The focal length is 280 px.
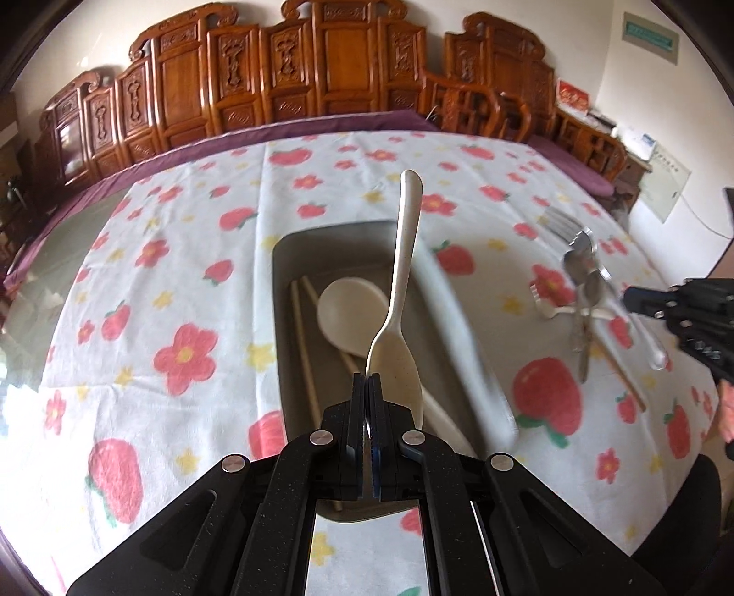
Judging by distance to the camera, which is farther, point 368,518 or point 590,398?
point 590,398

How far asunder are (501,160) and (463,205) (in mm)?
265

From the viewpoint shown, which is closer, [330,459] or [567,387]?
[330,459]

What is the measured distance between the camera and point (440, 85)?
793mm

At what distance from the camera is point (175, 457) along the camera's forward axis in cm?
15.6

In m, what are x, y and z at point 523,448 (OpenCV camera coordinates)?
(0.120, 0.105, 0.173)

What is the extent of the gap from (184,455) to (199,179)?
1.482 ft

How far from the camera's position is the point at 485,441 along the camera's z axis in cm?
16.6

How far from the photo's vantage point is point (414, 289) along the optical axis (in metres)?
0.259

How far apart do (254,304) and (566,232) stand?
0.441m

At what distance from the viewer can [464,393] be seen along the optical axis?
200 millimetres

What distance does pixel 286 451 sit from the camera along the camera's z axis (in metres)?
0.072

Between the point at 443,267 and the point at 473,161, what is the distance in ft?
1.096

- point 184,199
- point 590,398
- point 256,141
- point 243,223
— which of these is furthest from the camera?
point 256,141

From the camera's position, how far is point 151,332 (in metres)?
0.219

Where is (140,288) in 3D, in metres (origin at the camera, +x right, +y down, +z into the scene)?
(-0.264, -0.027, 0.250)

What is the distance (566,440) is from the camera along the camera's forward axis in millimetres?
173

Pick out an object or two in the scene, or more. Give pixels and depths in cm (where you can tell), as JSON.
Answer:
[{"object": "grey bin", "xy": [294, 257], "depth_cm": 22.9}, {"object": "counter", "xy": [138, 284], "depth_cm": 25.3}, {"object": "cream plastic spoon", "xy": [404, 257]}]
